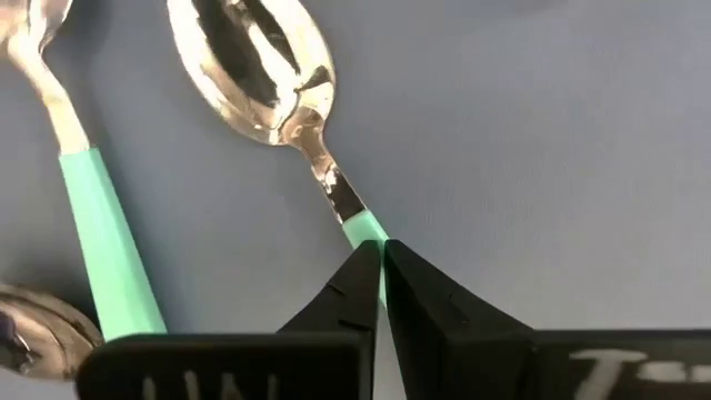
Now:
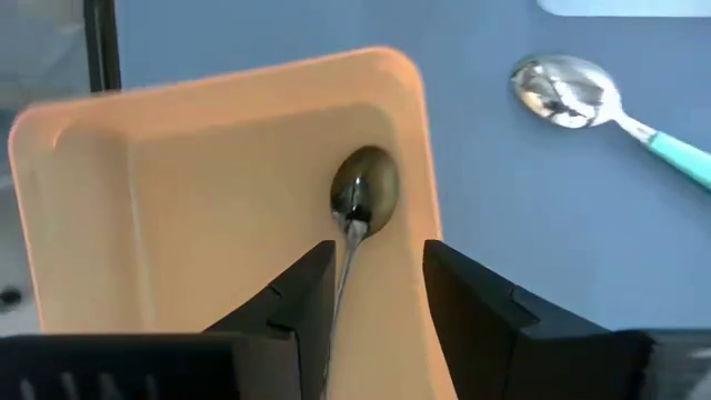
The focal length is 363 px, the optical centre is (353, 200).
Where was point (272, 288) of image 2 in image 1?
on the gripper
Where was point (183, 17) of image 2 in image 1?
out of view
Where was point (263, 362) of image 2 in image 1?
on the gripper
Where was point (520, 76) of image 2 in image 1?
out of view
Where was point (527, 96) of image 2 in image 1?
out of view
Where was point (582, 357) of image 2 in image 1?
on the gripper
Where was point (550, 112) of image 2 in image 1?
out of view
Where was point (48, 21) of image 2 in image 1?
out of view
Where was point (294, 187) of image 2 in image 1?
out of view
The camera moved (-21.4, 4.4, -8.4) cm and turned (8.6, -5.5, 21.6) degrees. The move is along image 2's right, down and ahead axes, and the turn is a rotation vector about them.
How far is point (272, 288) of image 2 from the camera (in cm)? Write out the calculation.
In image 1: it moves with the camera, so can't triangulate
Depth by eye ≈ 7.3 cm
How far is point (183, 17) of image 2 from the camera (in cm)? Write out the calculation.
In image 1: out of view, so can't triangulate
Depth by eye ≈ 21.9 cm
